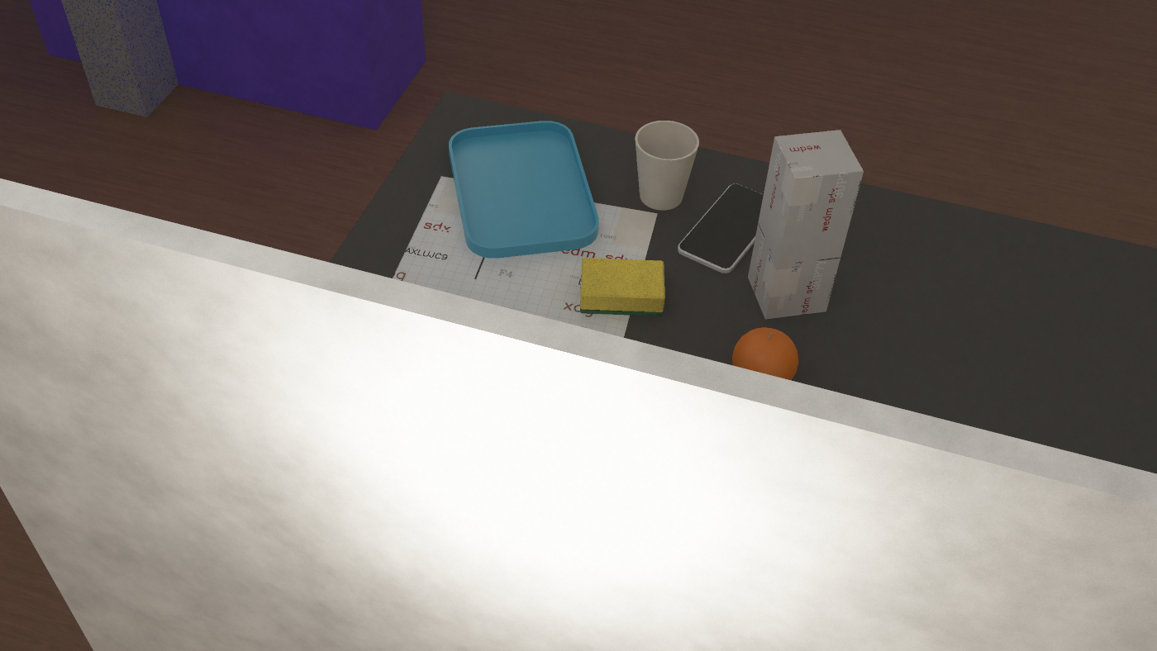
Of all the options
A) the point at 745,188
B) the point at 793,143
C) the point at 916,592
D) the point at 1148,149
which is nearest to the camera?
the point at 916,592

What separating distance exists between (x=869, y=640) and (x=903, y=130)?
2.154m

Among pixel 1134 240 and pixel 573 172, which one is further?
pixel 1134 240

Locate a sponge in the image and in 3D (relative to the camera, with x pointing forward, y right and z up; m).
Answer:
(622, 287), at (1.385, 0.052, 0.045)

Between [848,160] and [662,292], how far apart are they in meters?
0.263

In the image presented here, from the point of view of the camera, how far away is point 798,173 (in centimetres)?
124.8

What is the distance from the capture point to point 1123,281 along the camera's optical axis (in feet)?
4.809

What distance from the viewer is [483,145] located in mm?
1604

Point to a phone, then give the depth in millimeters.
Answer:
(725,230), 1496 millimeters

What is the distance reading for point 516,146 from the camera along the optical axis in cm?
160.5

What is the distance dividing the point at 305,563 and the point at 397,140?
6.044 ft

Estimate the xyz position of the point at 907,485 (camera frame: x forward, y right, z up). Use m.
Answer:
(0.605, 0.169, -0.082)

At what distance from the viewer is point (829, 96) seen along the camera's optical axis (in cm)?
277.7

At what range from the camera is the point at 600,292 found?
4.519 ft

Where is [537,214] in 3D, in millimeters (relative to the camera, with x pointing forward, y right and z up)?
(1512, -53, 143)

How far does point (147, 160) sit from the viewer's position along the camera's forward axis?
2542 millimetres

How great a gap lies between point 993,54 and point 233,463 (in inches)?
101.53

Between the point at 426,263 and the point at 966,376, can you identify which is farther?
the point at 426,263

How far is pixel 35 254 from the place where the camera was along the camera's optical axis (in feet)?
2.308
